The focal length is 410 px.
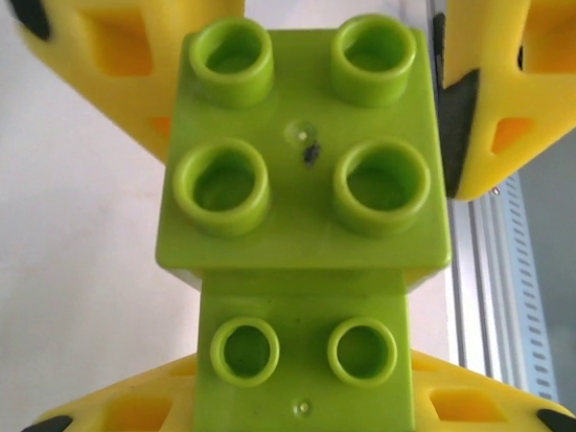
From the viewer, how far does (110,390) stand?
69 millimetres

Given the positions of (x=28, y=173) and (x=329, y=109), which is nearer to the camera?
(x=329, y=109)

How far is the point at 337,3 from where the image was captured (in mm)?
395

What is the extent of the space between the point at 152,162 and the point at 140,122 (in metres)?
0.176

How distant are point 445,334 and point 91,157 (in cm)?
26.7

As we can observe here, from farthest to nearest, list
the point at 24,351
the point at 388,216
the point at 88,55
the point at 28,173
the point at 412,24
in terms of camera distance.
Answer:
the point at 412,24 > the point at 28,173 > the point at 24,351 > the point at 88,55 > the point at 388,216

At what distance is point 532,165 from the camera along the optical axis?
47.7 cm

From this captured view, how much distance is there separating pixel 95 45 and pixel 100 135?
0.180 meters

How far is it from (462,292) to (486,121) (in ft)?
0.999

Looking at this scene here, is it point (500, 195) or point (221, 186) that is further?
point (500, 195)

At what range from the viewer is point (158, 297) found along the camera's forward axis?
0.692 ft

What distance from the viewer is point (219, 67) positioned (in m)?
0.060

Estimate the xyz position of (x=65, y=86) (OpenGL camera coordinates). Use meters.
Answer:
(-0.123, 0.072, -0.228)

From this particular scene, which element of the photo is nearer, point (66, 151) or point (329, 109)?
point (329, 109)

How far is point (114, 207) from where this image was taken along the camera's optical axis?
8.54 inches

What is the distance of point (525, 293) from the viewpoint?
0.374 m

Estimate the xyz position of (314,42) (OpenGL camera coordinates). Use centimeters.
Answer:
(0.4, 2.4, -5.6)

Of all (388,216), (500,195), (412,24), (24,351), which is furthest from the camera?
(412,24)

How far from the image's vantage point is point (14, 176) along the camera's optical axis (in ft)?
0.652

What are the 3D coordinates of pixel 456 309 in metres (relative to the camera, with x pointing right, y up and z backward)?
(0.133, -0.073, -0.320)

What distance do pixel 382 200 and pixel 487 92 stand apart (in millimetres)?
24

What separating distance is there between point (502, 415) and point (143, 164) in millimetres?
216

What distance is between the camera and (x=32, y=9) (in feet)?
0.207
